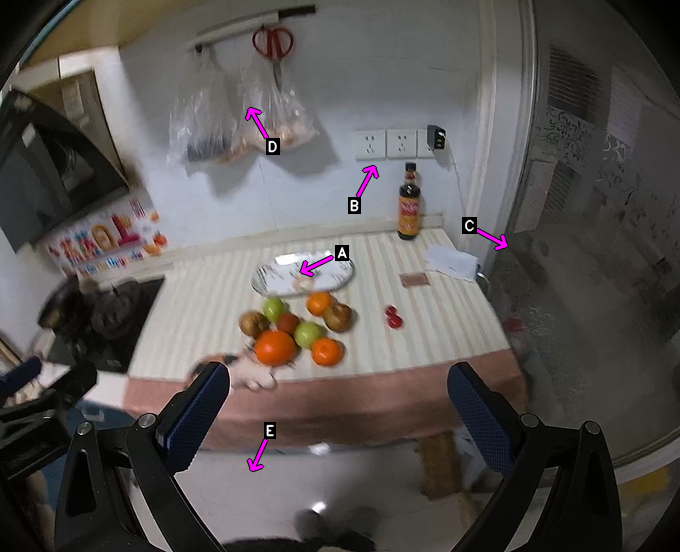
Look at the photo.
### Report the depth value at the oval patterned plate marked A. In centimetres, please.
73.6

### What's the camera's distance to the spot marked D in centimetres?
46.1

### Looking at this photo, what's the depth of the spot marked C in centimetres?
67.5

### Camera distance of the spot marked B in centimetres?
68.9

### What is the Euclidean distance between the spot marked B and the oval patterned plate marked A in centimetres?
36.0

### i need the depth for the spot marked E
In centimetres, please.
99.8

